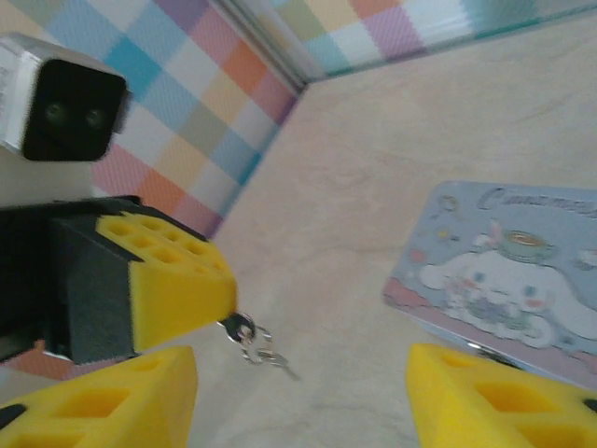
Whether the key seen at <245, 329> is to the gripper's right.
No
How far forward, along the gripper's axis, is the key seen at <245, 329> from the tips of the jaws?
56 mm
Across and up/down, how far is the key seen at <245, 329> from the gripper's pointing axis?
23 mm left; 40 mm down
